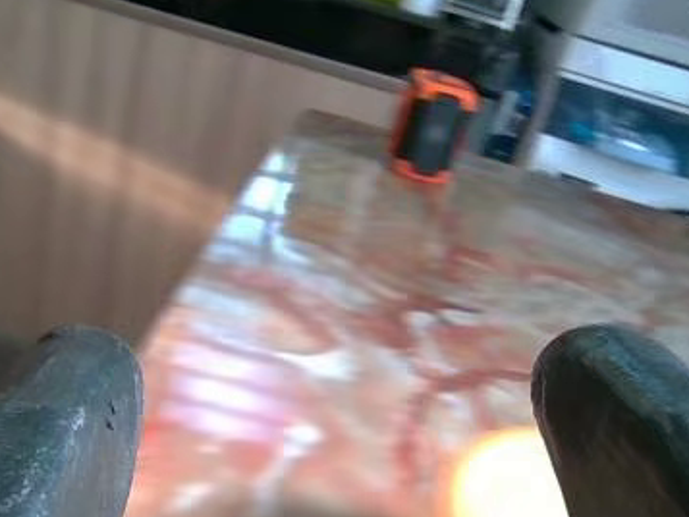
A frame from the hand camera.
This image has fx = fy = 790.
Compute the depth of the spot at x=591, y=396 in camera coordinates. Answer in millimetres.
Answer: 92 mm
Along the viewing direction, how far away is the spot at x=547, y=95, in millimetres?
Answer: 1152 mm
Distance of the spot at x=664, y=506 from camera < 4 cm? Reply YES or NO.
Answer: NO
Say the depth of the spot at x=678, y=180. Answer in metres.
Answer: 1.150 m
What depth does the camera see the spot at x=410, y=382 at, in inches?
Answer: 16.5 in
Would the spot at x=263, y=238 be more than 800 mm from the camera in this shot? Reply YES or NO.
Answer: NO
